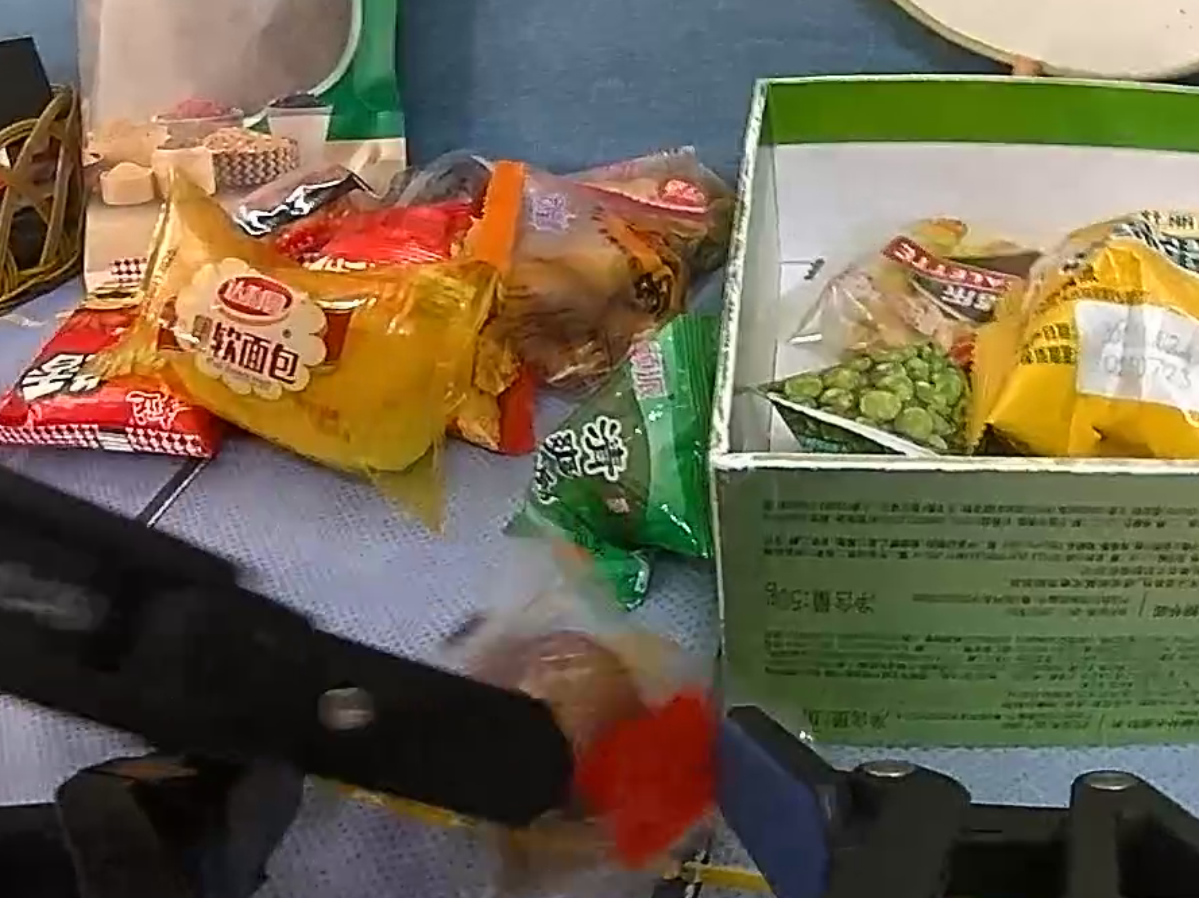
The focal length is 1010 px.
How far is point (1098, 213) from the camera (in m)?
0.29
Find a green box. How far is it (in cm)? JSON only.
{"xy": [1116, 596], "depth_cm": 14.3}
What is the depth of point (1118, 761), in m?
0.16
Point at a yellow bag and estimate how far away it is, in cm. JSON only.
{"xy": [1196, 353], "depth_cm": 15.2}
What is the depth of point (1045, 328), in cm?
16.4
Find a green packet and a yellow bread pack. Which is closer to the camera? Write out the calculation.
Green packet: at (623, 461), depth ≈ 21.1 cm
Yellow bread pack: at (293, 353), depth ≈ 23.7 cm
Depths: 21.1 < 23.7
Closer: green packet
